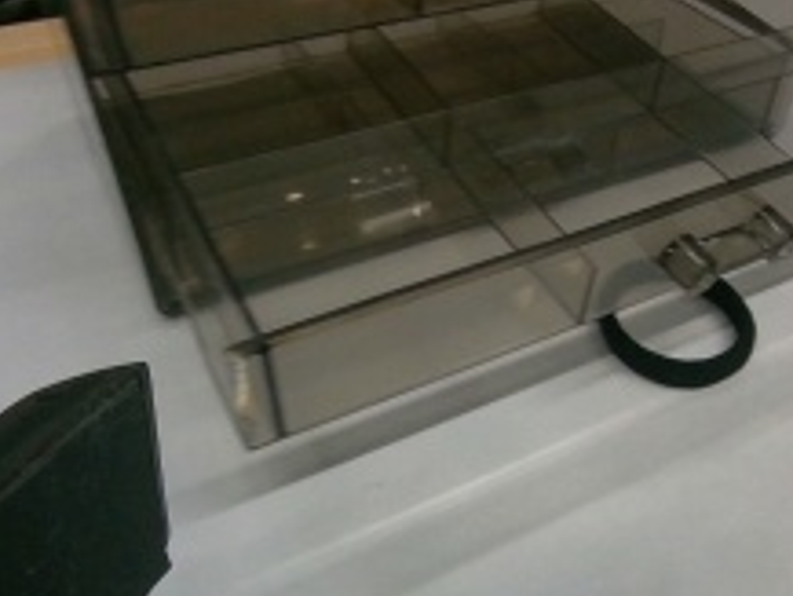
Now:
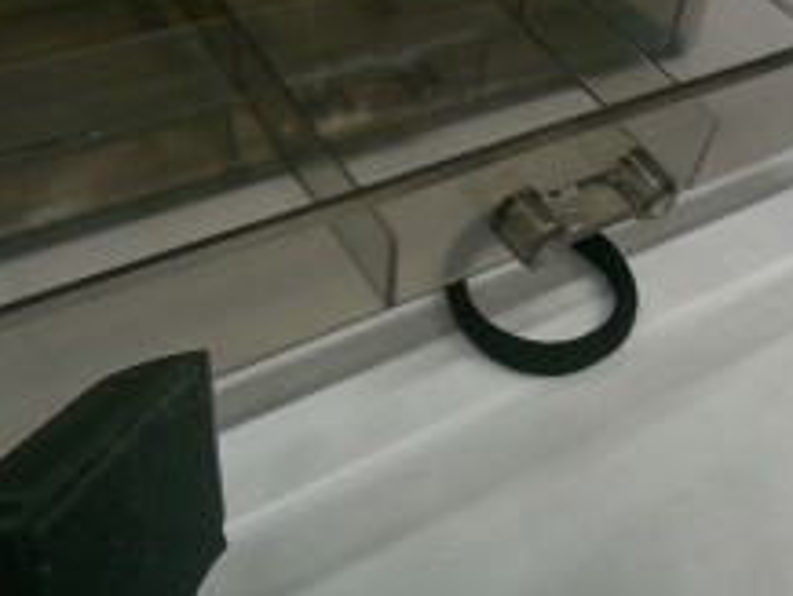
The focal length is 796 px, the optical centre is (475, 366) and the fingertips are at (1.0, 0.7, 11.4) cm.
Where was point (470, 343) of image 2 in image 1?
[621, 363]
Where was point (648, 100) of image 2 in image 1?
[775, 170]
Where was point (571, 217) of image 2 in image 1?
[719, 257]
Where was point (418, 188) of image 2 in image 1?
[606, 235]
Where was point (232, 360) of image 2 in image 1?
[453, 365]
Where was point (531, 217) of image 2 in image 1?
[691, 255]
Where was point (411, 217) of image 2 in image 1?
[602, 256]
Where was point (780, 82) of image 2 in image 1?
out of view
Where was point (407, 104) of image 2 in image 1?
[556, 176]
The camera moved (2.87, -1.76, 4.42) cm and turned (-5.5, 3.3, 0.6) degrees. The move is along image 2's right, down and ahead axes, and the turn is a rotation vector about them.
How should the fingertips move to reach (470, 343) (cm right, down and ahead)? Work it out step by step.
In image 1: (621, 363)
Lens distortion: small
Without the rotation = (621, 363) rotated by (5.5, -3.3, -0.6) degrees = (574, 285)
Disparity in x = 574 - 470 = 104 px
Pixels from centre = 574 - 475 = 99 px
Depth = (focal length * move right - pixels from centre * move ahead) / disparity = (796 * 2.87 - 99 * 4.42) / 104 = (2284.52 - 437.58) / 104 = 1846.94 / 104 = 17.8 cm
Right of the camera = (x - centre x) * depth / focal length = (470 - 475) * 17.8 / 796 = -0.1 cm
Down from the camera = (y - centre y) * depth / focal length = (343 - 366) * 17.8 / 796 = -0.5 cm
From the fingertips = (right, down, depth) - fingertips = (-0.1, -0.5, 17.8) - (1.0, 0.7, 11.4) = (-1.1, -1.2, 6.4) cm
Would the fingertips close on that exact spot? no
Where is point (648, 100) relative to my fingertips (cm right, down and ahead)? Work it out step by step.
In image 1: (775, 170)
Lens distortion: small
Without the rotation = (775, 170) rotated by (5.5, -3.3, -0.6) degrees = (729, 89)
Disparity in x = 729 - 648 = 81 px
Pixels from centre = 729 - 475 = 254 px
Depth = (focal length * move right - pixels from centre * move ahead) / disparity = (796 * 2.87 - 254 * 4.42) / 81 = (2284.52 - 1122.68) / 81 = 1161.84 / 81 = 14.3 cm
Right of the camera = (x - centre x) * depth / focal length = (648 - 475) * 14.3 / 796 = 3.1 cm
Down from the camera = (y - centre y) * depth / focal length = (100 - 366) * 14.3 / 796 = -4.8 cm
From the fingertips = (right, down, depth) - fingertips = (3.1, -4.8, 14.3) - (1.0, 0.7, 11.4) = (2.1, -5.5, 2.9) cm
Would the fingertips close on that exact spot? no
